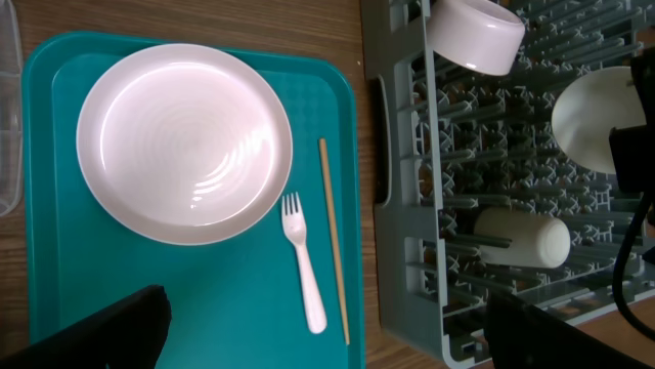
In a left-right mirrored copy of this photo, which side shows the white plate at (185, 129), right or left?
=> right
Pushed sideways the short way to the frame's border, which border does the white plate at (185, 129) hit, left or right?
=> left
